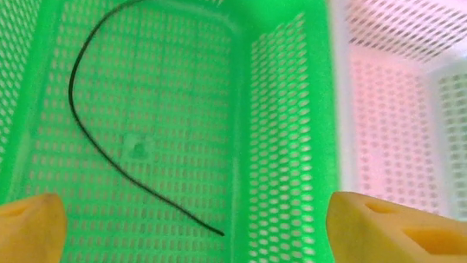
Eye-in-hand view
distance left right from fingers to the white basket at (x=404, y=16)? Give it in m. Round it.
0.23m right
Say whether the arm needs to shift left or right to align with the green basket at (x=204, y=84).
right
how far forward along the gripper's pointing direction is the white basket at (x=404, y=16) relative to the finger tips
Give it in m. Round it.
roughly 0.29m
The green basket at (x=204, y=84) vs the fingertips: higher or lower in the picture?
higher
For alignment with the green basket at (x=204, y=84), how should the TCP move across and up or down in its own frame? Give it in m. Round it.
0.01m right and 0.07m down
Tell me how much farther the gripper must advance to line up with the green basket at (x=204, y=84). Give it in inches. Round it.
roughly 9in
